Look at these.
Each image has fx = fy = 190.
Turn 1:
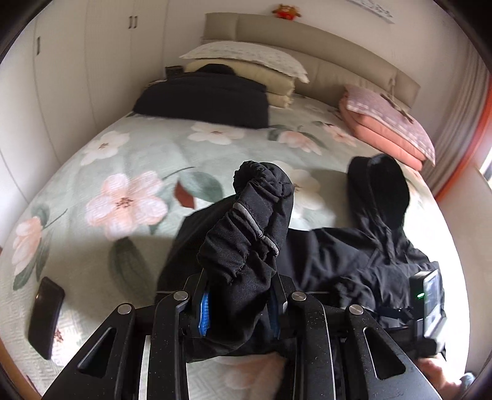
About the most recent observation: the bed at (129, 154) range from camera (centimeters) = 48
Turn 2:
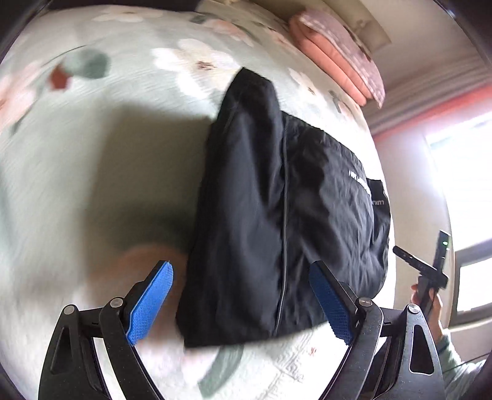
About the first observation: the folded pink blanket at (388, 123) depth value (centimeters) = 76
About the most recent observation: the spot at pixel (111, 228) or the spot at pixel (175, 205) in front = spot at pixel (111, 228)
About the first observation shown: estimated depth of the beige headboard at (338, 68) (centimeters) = 101
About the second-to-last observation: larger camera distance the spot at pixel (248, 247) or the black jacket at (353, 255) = black jacket at (353, 255)
